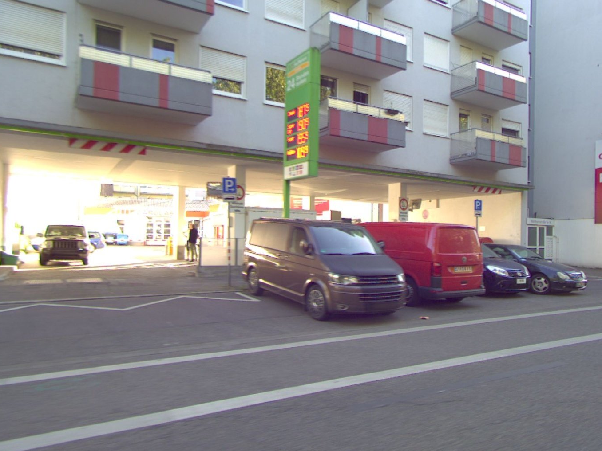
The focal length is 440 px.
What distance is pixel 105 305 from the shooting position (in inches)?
341

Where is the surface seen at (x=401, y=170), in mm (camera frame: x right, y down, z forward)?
(4074, -2125, 17673)

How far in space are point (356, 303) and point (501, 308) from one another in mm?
3733

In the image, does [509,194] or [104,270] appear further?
[509,194]

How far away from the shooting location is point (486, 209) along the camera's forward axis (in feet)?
78.4

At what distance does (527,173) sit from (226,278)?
776 inches

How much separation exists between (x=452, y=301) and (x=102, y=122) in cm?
1050

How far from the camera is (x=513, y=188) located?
22591 millimetres

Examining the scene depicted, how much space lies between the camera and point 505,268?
1197cm

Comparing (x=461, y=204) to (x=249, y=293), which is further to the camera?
(x=461, y=204)

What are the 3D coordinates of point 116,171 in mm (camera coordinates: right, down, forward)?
(-7804, -2181, 18634)

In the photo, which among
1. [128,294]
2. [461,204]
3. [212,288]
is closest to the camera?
[128,294]

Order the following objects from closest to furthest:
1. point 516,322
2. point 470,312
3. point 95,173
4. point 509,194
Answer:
point 516,322, point 470,312, point 95,173, point 509,194

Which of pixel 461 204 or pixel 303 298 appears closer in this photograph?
pixel 303 298

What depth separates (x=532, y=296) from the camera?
1131 centimetres

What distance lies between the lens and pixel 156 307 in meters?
8.70

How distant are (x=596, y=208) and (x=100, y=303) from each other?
906 inches

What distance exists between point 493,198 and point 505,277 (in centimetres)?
1300

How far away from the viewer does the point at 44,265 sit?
15635 mm

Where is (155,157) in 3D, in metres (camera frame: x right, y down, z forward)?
(-4.97, -2.22, 15.03)

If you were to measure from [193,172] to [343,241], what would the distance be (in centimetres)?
1016

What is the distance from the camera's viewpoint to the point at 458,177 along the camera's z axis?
19.4m

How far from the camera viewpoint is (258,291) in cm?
1096
